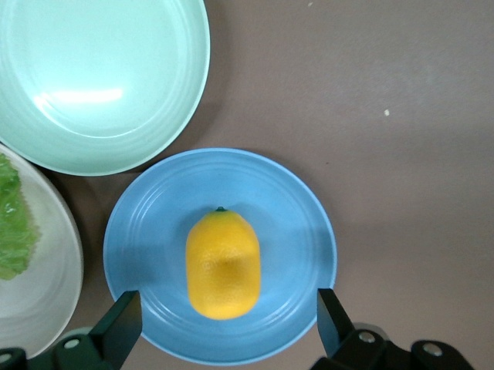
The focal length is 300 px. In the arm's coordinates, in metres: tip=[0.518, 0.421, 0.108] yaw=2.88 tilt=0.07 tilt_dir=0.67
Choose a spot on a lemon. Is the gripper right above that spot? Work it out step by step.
Lemon: pixel (221, 250)
Where the gripper would land: (235, 259)
Offset right in the picture ≈ -0.010 m
Offset up in the picture ≈ 0.007 m
Picture right, in the arm's axes = (cos(yaw), sin(yaw)) = (cos(2.88), sin(2.88)) = (-0.966, 0.259)
Picture up, in the arm's axes = (-sin(yaw), cos(yaw)) = (-0.259, -0.966)
Move = offset right * picture right + offset up * picture up = -0.010 * (-0.966, 0.259) + 0.007 * (-0.259, -0.966) = (0.008, -0.009) m
Target = tip + move = (0.518, 0.421) + (0.008, -0.009) = (0.526, 0.412) m
Distance to move = sqrt(0.008^2 + (-0.009)^2) = 0.012 m
Lined up (within 0.02 m)? 0.012 < 0.02, so yes
